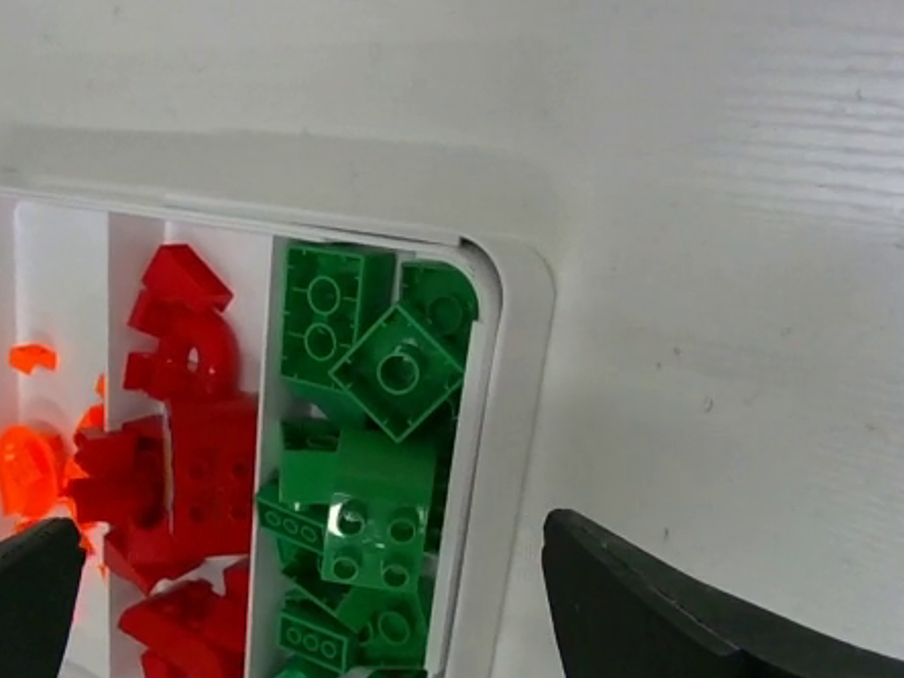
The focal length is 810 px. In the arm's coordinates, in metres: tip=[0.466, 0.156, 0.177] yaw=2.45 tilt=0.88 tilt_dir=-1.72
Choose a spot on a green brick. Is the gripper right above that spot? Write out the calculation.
Green brick: at (400, 371)
Where the gripper would land: (554, 424)
Offset right in the image ≈ -0.036 m
Offset up in the image ≈ 0.020 m
Image right, in the arm's axes = (cos(yaw), sin(yaw)) = (cos(2.45), sin(2.45)) = (-0.770, 0.638)
Image up, in the arm's axes = (-sin(yaw), cos(yaw)) = (-0.638, -0.770)
Move = offset right × image right + offset up × image up = -0.036 × (-0.770, 0.638) + 0.020 × (-0.638, -0.770) = (0.015, -0.038) m
Goal = tip + move = (0.466, 0.156) + (0.015, -0.038) = (0.481, 0.118) m
Length of the move = √(0.015² + (-0.038)²) = 0.041 m
Lined up (within 0.02 m)? 0.041 ≥ 0.02, so no
